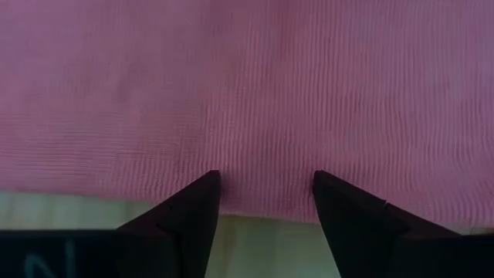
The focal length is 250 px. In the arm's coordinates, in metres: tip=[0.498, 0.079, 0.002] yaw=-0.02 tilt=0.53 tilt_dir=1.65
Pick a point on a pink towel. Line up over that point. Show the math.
Pink towel: pixel (162, 89)
Where the gripper would land: (272, 185)
Offset right in the image ~ -0.051 m
Offset up in the image ~ 0.045 m
Image right, in the arm's axes = (cos(yaw), sin(yaw)) = (cos(-0.02), sin(-0.02)) = (1.000, -0.020)
Image up, in the arm's axes = (-sin(yaw), cos(yaw)) = (0.020, 1.000)
Move = offset right * image right + offset up * image up = -0.051 * (1.000, -0.020) + 0.045 * (0.020, 1.000) = (-0.050, 0.046) m
Goal = tip + move = (0.498, 0.079) + (-0.050, 0.046) = (0.448, 0.125) m
Length of the move = sqrt((-0.050)**2 + 0.046**2) = 0.068 m
Lined up before moving (within 0.02 m)? 0.068 >= 0.02, so no
